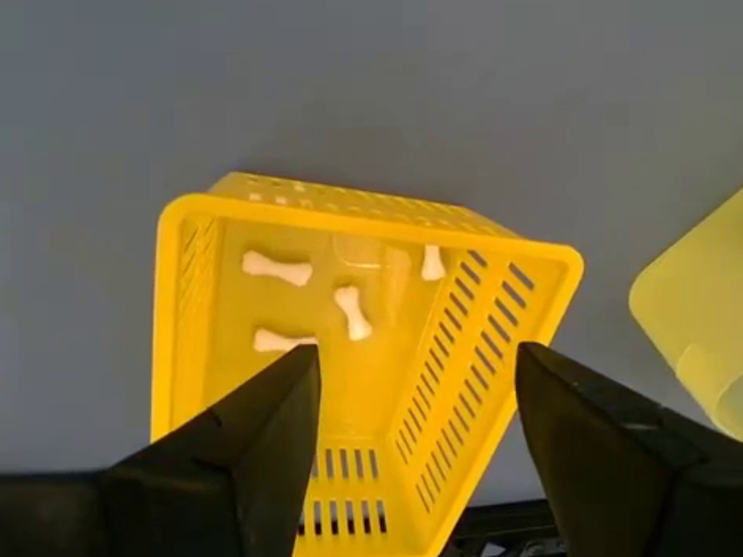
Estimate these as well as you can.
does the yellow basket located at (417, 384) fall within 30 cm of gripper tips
Yes
